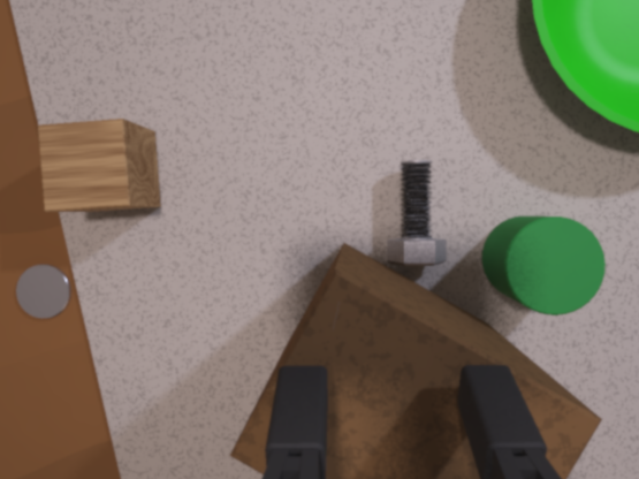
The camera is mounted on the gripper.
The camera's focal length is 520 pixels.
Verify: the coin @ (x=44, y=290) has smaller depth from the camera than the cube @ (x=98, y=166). Nope.
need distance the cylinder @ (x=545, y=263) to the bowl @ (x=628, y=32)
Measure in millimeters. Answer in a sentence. That's roughly 95 millimeters.
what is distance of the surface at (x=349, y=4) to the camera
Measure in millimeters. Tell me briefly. Approximately 195 millimeters.
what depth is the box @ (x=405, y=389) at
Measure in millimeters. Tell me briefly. Looks like 107 millimeters.
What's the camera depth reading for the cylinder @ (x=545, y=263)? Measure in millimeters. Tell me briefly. Estimated at 165 millimeters.
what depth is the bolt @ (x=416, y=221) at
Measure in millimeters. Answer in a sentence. I'd say 185 millimeters.
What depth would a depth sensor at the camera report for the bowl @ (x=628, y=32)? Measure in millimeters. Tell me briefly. About 185 millimeters.
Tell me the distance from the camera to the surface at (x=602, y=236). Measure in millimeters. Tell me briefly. Maybe 193 millimeters.
